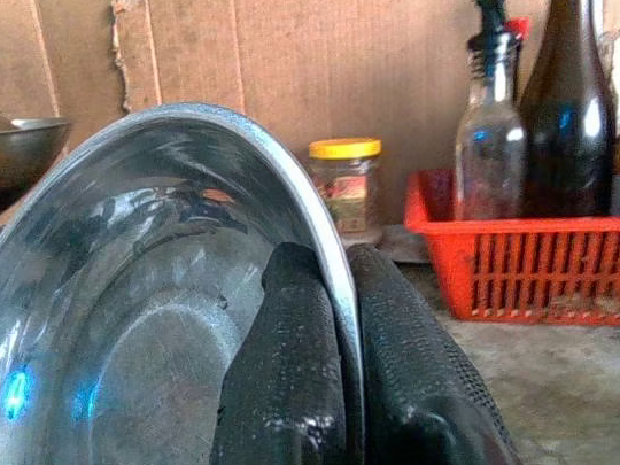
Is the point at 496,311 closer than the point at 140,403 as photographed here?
No

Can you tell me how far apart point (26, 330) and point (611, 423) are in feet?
0.869

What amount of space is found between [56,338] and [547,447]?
0.219 metres

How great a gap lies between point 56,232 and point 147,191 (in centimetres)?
4.0

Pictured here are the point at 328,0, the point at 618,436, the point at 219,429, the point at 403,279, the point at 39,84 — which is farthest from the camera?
the point at 39,84

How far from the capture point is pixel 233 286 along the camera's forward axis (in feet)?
0.464

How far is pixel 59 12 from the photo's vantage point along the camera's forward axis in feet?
1.865

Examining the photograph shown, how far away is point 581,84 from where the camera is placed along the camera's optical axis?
1.071 ft

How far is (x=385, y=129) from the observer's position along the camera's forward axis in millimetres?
518

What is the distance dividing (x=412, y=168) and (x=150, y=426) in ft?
1.429

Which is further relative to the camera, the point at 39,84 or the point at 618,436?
the point at 39,84

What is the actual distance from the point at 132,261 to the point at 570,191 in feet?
1.004

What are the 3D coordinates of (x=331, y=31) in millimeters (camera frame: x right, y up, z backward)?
(23, 218, -500)

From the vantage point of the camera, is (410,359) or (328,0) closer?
(410,359)

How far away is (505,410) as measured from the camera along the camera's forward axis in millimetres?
251

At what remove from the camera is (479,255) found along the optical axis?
0.319 m

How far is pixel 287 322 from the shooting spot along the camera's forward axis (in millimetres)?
66

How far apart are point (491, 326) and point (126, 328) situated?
0.854 ft

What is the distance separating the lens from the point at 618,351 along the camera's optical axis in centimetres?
29.3

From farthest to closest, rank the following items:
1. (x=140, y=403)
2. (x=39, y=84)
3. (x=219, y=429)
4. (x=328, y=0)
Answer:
(x=39, y=84) → (x=328, y=0) → (x=140, y=403) → (x=219, y=429)

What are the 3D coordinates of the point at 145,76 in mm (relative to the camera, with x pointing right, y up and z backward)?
(-203, 193, -560)

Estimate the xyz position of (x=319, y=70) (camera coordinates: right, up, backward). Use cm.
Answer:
(1.1, 18.0, -51.4)

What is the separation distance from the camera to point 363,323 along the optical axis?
0.072 meters
